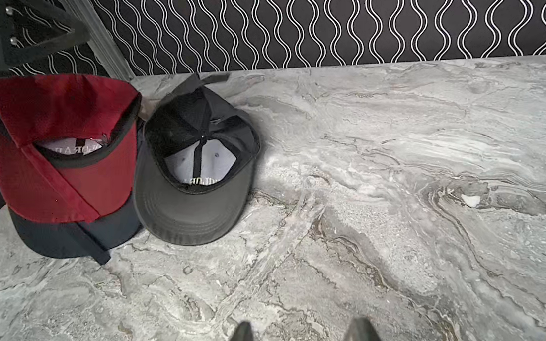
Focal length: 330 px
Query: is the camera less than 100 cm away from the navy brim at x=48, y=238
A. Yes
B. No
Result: A
